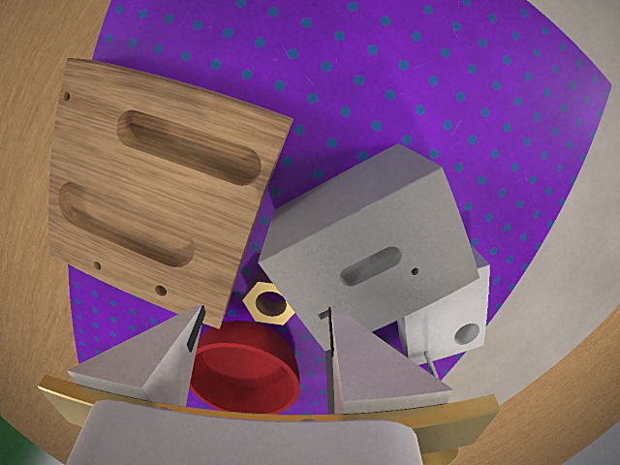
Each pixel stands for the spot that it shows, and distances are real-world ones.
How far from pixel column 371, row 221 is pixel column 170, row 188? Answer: About 13 centimetres
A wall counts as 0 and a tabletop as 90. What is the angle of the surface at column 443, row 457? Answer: About 8 degrees
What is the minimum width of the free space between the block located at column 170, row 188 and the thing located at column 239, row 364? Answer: About 1 centimetre
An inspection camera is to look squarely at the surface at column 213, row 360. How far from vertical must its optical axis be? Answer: About 0 degrees
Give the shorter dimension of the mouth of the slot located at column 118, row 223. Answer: About 4 centimetres
